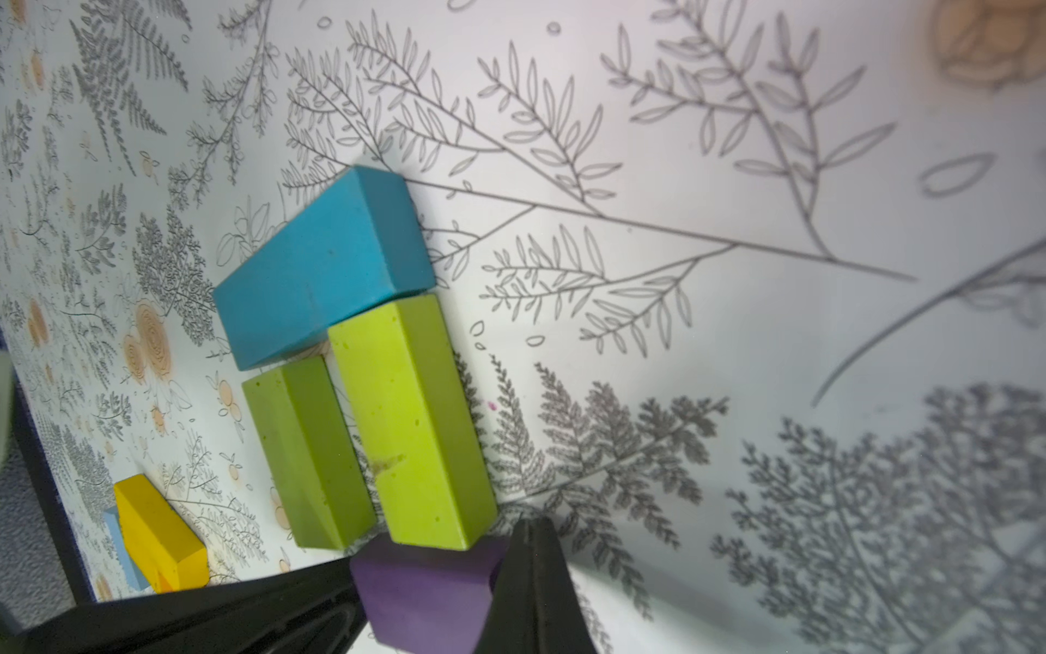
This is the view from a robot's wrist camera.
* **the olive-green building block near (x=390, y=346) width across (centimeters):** 3.2
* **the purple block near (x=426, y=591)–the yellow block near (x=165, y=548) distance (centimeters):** 23.4
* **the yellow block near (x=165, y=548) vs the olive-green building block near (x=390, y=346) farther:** yellow block
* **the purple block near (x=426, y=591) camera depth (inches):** 3.9
